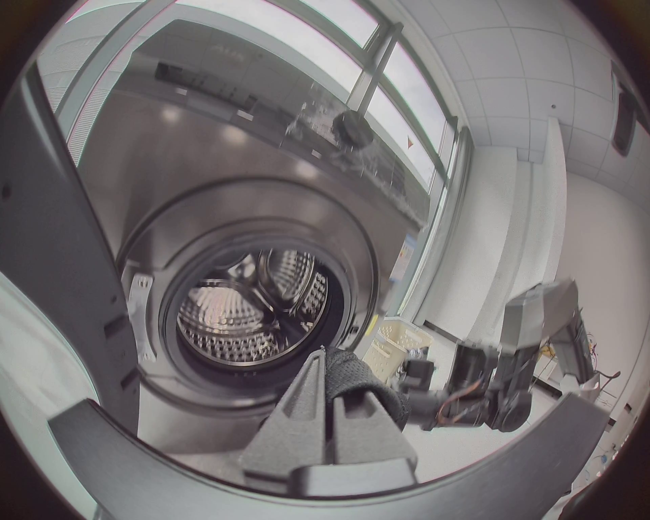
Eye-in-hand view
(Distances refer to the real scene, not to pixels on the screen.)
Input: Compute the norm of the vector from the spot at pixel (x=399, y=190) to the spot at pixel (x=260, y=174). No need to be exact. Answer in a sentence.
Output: The spot at pixel (x=399, y=190) and the spot at pixel (x=260, y=174) sit about 24 cm from each other.
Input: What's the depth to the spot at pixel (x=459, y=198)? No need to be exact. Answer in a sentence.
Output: The z-distance from the camera to the spot at pixel (x=459, y=198) is 189 cm.
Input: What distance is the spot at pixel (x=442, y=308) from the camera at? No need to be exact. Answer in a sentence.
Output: The scene depth at the spot at pixel (x=442, y=308) is 197 cm.
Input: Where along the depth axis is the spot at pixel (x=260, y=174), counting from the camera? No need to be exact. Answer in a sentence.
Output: In this image, the depth of the spot at pixel (x=260, y=174) is roughly 18 cm.
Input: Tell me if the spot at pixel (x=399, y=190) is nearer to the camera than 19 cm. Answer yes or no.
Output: No
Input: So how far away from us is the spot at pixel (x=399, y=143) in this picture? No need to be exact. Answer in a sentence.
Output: The estimated depth of the spot at pixel (x=399, y=143) from the camera is 132 cm.
